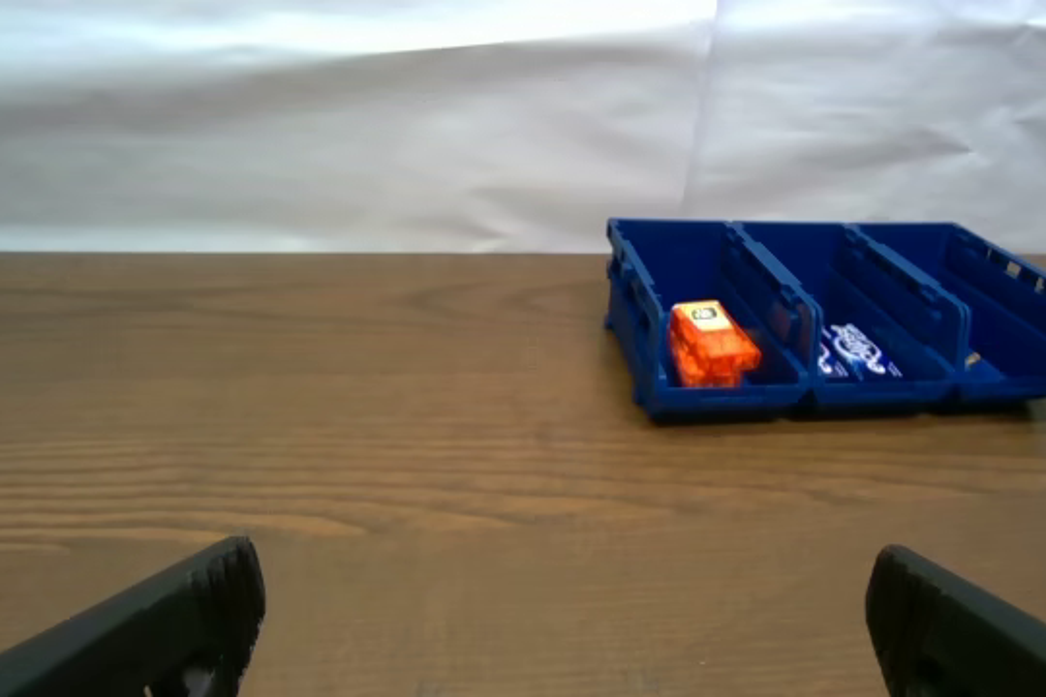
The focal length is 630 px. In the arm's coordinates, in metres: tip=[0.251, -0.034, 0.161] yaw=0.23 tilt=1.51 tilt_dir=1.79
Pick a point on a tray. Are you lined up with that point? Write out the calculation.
Tray: pixel (857, 320)
Going straight down, the gripper lands: below the image
Error right in the image ≈ 0.217 m
Error up in the image ≈ 0.368 m
Image right, in the arm's axes = (cos(yaw), sin(yaw)) = (cos(0.23), sin(0.23)) = (0.974, 0.228)
Image up, in the arm's axes = (-sin(yaw), cos(yaw)) = (-0.228, 0.974)
Move = error right × image right + error up × image up = 0.217 × (0.974, 0.228) + 0.368 × (-0.228, 0.974) = (0.127, 0.408) m
Goal = tip + move = (0.251, -0.034) + (0.127, 0.408) = (0.378, 0.374) m
Distance to move = √(0.127² + 0.408²) = 0.427 m
Lined up (within 0.02 m)? 0.427 ≥ 0.02, so no
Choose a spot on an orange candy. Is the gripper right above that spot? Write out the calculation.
Orange candy: pixel (711, 343)
Going straight down, the gripper lands: below the image
Error right in the image ≈ 0.091 m
Error up in the image ≈ 0.288 m
Image right, in the arm's axes = (cos(yaw), sin(yaw)) = (cos(0.23), sin(0.23)) = (0.974, 0.228)
Image up, in the arm's axes = (-sin(yaw), cos(yaw)) = (-0.228, 0.974)
Move = error right × image right + error up × image up = 0.091 × (0.974, 0.228) + 0.288 × (-0.228, 0.974) = (0.023, 0.301) m
Goal = tip + move = (0.251, -0.034) + (0.023, 0.301) = (0.274, 0.267) m
Distance to move = √(0.023² + 0.301²) = 0.302 m
Lined up (within 0.02 m)? 0.302 ≥ 0.02, so no
